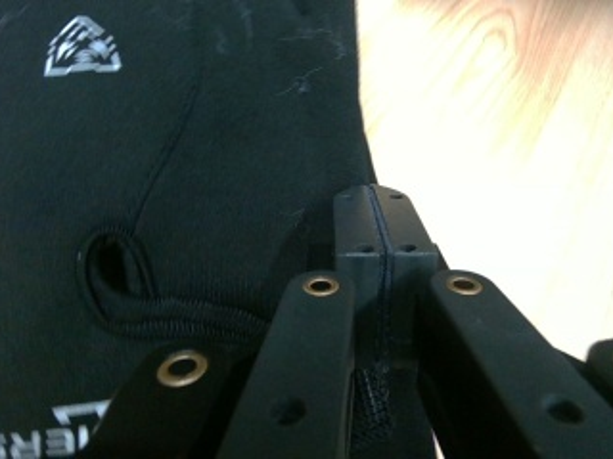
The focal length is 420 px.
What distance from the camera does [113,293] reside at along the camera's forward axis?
9.4cm

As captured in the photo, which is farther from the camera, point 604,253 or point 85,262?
point 604,253

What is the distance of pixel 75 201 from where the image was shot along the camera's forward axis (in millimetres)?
98

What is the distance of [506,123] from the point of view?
15.4 centimetres

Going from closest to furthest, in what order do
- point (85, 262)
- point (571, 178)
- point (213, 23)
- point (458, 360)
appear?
point (458, 360) < point (85, 262) < point (213, 23) < point (571, 178)

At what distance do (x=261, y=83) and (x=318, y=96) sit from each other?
1.7 centimetres

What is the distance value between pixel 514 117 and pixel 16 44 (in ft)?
0.523

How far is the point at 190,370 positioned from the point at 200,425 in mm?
13

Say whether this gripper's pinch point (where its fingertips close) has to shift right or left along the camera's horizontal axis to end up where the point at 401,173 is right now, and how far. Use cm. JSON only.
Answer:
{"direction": "right", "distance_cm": 1.8}

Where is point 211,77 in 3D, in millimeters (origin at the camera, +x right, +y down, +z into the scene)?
(-27, -43, 121)

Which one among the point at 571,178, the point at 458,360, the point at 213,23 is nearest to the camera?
the point at 458,360

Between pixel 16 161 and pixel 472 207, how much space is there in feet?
0.421

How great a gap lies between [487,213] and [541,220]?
0.89 inches

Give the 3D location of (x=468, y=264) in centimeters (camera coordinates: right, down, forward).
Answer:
(5.2, 1.1, 13.1)

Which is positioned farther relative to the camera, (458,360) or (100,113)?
(100,113)

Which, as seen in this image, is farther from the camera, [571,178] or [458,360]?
[571,178]

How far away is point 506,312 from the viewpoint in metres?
0.066

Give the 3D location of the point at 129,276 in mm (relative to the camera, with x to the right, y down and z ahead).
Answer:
(-39, 11, 97)

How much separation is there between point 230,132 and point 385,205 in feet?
0.153

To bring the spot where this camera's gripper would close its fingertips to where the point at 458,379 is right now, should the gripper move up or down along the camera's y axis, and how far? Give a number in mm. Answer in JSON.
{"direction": "down", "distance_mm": 28}

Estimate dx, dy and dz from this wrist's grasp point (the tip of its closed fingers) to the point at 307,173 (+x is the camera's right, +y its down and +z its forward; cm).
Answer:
(-1.3, -1.1, 0.9)

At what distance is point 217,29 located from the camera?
0.128 m

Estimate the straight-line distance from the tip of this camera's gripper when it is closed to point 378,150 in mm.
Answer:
35

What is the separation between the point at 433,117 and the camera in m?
0.147

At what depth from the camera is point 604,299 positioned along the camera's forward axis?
139 millimetres

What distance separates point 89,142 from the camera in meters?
0.102

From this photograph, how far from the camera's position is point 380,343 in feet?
0.281
